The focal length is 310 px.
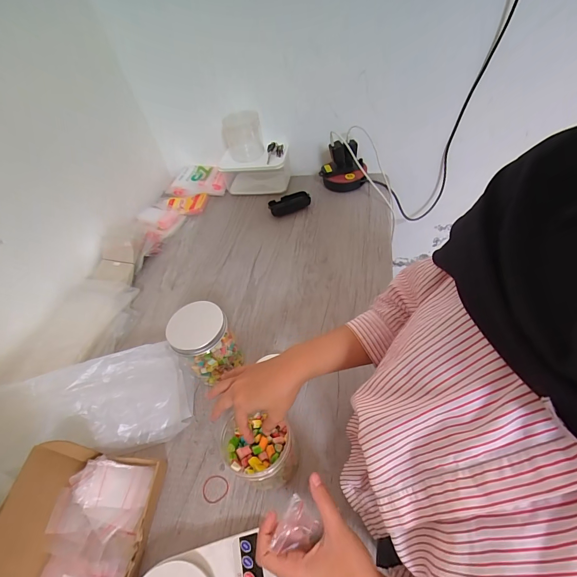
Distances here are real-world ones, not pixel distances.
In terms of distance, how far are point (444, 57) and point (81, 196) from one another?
910 mm

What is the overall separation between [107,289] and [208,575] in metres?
0.56

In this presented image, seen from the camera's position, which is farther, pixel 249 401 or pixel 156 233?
pixel 156 233

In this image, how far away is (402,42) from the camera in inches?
23.61

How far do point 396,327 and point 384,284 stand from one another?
0.28 m

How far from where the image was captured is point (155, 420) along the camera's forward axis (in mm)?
501

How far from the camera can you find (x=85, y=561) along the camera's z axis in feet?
1.30

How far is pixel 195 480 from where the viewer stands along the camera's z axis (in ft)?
1.48

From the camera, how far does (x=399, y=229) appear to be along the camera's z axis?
1065 mm

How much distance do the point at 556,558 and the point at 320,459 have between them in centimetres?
32.4

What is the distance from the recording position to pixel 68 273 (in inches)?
27.96

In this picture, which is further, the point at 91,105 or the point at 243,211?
the point at 91,105

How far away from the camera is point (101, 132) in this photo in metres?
1.03

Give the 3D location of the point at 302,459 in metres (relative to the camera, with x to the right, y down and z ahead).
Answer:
(0.020, 0.246, 0.448)

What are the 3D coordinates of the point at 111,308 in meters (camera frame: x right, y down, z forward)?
(-0.376, 0.042, 0.662)

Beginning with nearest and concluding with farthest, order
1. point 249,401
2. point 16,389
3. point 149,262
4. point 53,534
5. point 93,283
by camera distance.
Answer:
point 249,401 < point 53,534 < point 16,389 < point 93,283 < point 149,262

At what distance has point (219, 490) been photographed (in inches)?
17.20

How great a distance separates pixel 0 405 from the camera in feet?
1.61

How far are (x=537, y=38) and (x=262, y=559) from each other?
0.96m

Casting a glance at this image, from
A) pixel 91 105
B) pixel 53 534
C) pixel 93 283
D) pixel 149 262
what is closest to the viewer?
pixel 53 534

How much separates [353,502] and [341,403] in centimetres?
14.0

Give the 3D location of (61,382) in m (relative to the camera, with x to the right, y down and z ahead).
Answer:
(-0.362, 0.150, 0.497)

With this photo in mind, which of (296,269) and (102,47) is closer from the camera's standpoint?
(296,269)
